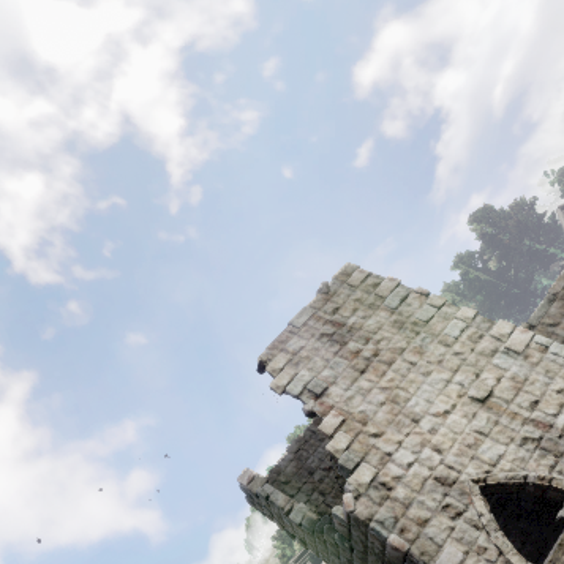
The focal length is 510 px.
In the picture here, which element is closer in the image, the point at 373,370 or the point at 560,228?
the point at 373,370

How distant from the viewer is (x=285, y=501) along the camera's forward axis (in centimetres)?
1400

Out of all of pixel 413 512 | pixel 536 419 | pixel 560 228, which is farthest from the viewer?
pixel 560 228

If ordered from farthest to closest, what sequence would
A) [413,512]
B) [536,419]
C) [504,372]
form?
1. [504,372]
2. [536,419]
3. [413,512]

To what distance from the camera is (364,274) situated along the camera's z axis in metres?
14.6

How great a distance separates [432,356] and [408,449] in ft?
8.32

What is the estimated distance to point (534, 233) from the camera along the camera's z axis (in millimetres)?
64455

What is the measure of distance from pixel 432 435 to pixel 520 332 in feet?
11.3

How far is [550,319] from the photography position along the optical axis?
1412 cm

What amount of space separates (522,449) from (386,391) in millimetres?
2871

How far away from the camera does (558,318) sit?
14126 mm

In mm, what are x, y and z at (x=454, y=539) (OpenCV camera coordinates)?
(3180, 4855, 9386)

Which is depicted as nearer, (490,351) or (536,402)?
(536,402)

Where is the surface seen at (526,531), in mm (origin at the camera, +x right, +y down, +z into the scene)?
(6797, 7101, 14434)

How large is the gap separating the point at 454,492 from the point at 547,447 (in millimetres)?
2081

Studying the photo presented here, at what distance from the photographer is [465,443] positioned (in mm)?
10749

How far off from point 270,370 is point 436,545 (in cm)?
528

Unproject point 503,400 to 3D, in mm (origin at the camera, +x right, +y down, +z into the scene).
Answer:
(4670, 2643, 11369)

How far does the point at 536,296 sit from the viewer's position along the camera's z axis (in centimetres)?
6468

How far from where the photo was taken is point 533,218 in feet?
219

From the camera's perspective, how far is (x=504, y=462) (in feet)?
34.0

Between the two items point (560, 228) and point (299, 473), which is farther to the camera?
point (560, 228)

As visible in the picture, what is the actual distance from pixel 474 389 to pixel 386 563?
4225mm
